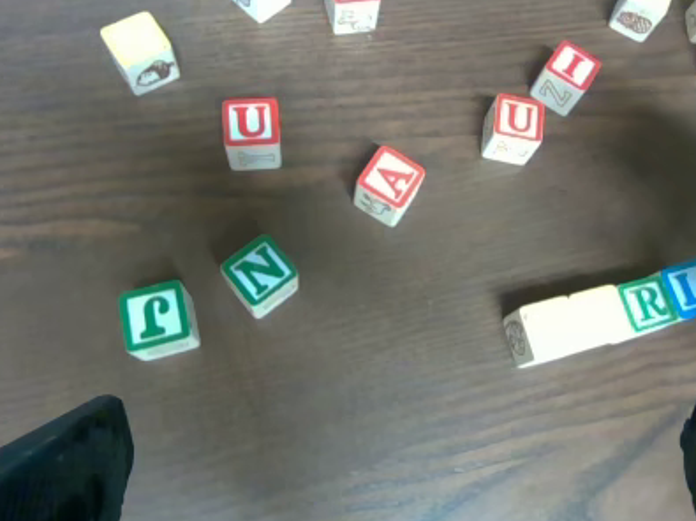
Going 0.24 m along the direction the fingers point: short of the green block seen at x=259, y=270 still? no
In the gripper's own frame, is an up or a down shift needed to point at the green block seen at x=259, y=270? down
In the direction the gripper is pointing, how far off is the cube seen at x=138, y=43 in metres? 0.266 m
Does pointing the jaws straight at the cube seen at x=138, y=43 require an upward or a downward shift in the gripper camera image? up
